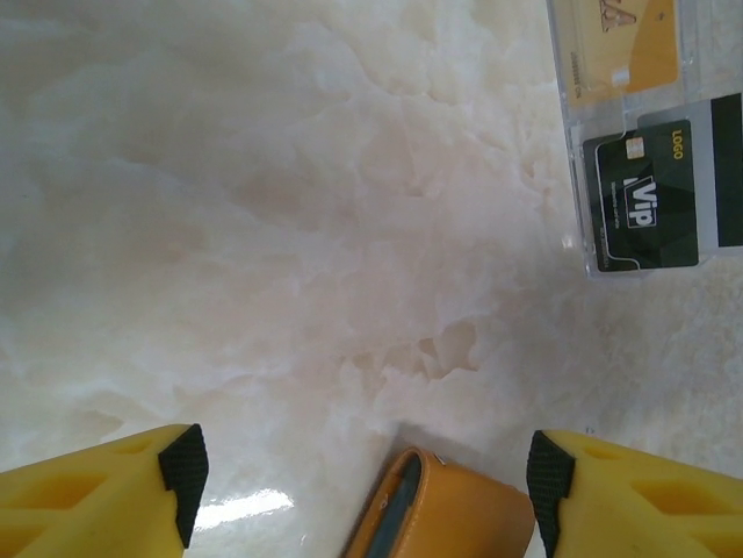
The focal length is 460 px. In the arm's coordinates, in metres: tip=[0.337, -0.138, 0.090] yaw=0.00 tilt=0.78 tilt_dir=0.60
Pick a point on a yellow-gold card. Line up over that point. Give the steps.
Yellow-gold card: at (615, 47)
Spot straight below the gripper: (223, 376)
Error right in the image ~ 0.205 m
Error up in the image ~ 0.157 m
Image right, in the arm's axes = (cos(yaw), sin(yaw)) = (cos(0.00), sin(0.00)) = (1.000, 0.000)
Image up, in the arm's axes = (-sin(yaw), cos(yaw)) = (0.000, 1.000)
Move = error right * image right + error up * image up = 0.205 * (1.000, 0.000) + 0.157 * (0.000, 1.000) = (0.205, 0.157) m
Goal = tip + move = (0.337, -0.138) + (0.205, 0.157) = (0.542, 0.019) m
Distance to move = sqrt(0.205**2 + 0.157**2) = 0.258 m
Lined up before moving (within 0.02 m)? 0.258 >= 0.02, so no
